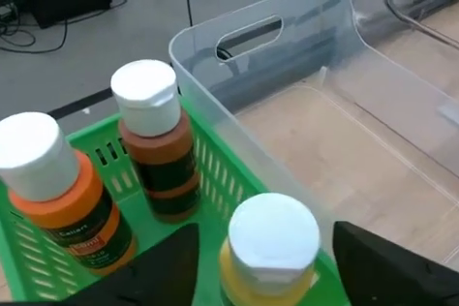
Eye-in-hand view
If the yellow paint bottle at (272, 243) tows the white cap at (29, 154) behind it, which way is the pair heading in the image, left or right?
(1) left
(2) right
(2)

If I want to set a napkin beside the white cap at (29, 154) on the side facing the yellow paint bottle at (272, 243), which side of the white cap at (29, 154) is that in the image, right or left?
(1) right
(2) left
(1)

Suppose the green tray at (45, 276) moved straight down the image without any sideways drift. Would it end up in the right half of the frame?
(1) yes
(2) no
(2)

